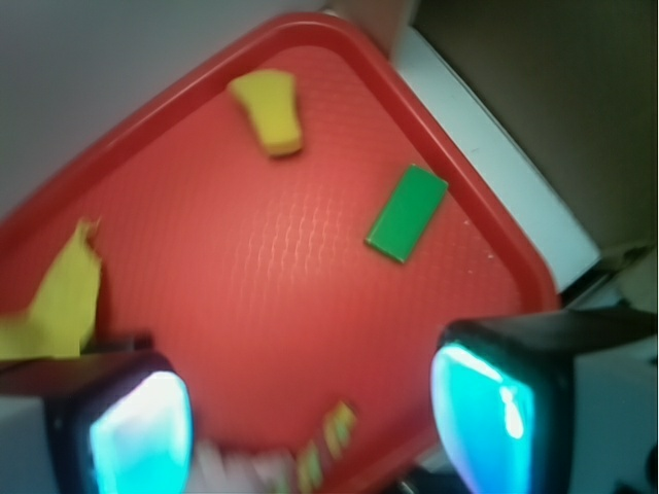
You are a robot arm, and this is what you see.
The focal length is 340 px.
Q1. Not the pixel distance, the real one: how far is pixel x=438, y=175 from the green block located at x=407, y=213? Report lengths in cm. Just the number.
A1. 4.1

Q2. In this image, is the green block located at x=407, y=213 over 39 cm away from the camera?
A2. No.

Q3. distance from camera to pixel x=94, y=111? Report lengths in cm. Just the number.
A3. 22.1

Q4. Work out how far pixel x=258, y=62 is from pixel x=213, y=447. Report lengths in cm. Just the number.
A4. 28.2

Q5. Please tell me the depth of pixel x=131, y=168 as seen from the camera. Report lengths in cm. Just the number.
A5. 25.4

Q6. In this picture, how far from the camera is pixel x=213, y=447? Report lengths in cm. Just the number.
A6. 22.4

